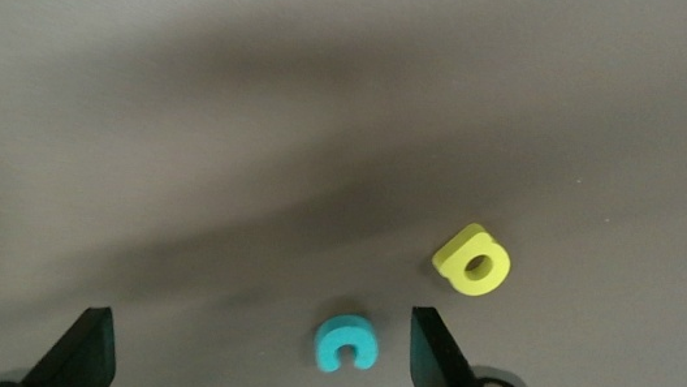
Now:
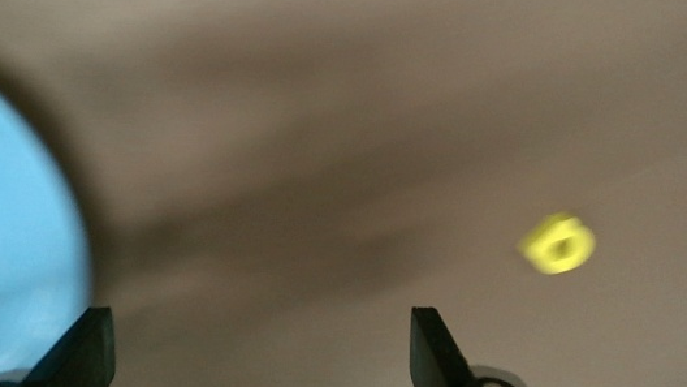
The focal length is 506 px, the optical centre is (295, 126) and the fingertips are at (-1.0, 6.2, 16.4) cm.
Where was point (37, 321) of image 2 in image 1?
out of view
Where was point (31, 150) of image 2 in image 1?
out of view
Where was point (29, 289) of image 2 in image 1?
out of view
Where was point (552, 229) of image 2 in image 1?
[468, 243]
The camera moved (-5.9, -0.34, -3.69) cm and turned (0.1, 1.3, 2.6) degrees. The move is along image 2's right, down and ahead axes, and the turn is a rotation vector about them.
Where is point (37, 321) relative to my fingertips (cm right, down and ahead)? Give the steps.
Same point in image 1: out of view, so can't triangulate
Depth: about 20.9 cm
Right of the camera: about -10.8 cm
Down from the camera: about 8.1 cm
Offset = (right, down, depth) - fingertips = (-10.8, 8.1, 20.9) - (-1.0, 6.2, 16.4) = (-9.8, 1.9, 4.5) cm
Between the fingers? no
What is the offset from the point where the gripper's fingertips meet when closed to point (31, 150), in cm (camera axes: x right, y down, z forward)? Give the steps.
Same point in image 1: out of view, so can't triangulate
Depth: about 18.6 cm
Right of the camera = (x - centre x) * depth / focal length = (31 - 295) * 18.6 / 506 = -9.7 cm
Down from the camera = (y - centre y) * depth / focal length = (150 - 126) * 18.6 / 506 = 0.9 cm
Offset = (right, down, depth) - fingertips = (-9.7, 0.9, 18.6) - (-1.0, 6.2, 16.4) = (-8.7, -5.3, 2.2) cm
Between the fingers? no
